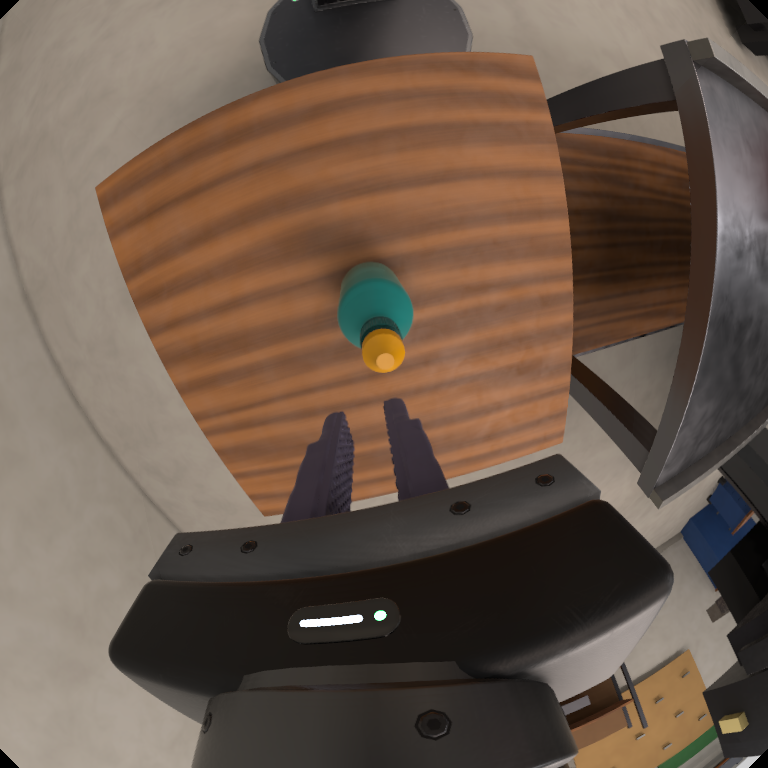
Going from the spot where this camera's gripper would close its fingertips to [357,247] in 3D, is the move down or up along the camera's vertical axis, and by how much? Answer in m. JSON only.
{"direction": "up", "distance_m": 0.185}

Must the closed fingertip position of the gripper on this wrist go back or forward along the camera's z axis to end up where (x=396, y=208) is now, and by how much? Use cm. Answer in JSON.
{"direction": "forward", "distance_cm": 15.0}

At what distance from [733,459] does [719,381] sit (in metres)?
1.61

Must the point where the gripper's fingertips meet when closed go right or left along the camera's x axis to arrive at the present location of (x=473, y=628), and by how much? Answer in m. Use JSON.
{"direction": "right", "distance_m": 0.022}

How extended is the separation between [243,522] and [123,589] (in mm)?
899

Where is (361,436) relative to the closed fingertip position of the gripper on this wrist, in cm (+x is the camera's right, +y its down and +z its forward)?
(-2.6, 5.9, 31.1)

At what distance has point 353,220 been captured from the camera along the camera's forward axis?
13.28 inches

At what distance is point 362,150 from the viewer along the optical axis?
295 millimetres

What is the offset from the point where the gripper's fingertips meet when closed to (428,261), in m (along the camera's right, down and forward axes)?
(0.064, -0.174, 0.186)

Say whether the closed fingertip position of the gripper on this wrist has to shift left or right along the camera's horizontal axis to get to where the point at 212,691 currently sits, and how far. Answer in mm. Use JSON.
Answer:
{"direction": "left", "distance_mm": 19}

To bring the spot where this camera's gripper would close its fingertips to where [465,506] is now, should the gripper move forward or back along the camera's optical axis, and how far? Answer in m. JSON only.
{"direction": "back", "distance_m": 0.120}

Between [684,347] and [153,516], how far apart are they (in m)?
2.48

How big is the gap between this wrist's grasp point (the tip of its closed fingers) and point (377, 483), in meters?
0.40

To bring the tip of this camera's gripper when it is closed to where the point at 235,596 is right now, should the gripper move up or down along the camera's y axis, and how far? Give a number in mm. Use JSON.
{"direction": "down", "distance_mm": 19}

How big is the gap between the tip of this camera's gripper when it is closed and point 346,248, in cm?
25.3

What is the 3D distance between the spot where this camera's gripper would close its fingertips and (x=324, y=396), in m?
0.28

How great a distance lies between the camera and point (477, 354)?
1.446ft

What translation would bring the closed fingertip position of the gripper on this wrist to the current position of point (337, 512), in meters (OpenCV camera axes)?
(-0.007, 0.021, -0.081)

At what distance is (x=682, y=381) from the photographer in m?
0.37

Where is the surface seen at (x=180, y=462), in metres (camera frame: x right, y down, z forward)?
(-1.094, 0.422, 1.440)
